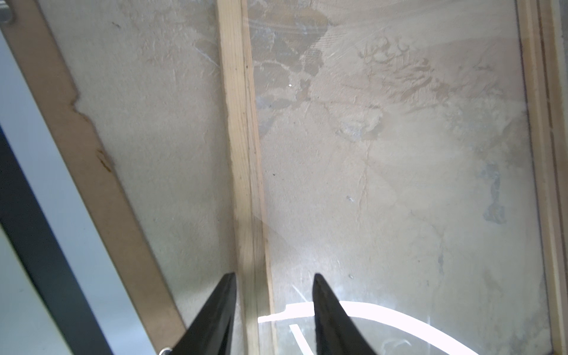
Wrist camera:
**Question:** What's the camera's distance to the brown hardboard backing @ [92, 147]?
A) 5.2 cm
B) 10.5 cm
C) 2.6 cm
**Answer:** B

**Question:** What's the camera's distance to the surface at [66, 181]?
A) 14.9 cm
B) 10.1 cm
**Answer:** B

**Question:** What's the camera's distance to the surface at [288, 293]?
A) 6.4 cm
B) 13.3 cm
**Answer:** B

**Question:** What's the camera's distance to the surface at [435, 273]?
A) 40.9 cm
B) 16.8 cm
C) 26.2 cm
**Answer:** B

